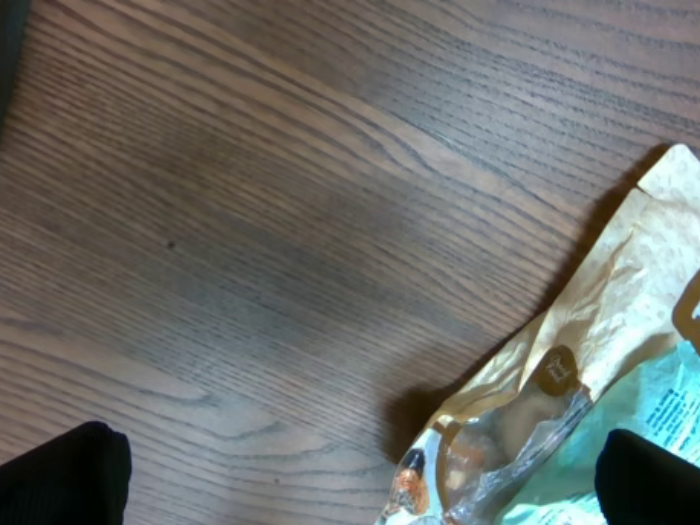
Measured against the claw, the packet at <683, 276> lies right.
The approach depth from the fingertips to the packet at <683, 276> is about 5.0 inches.
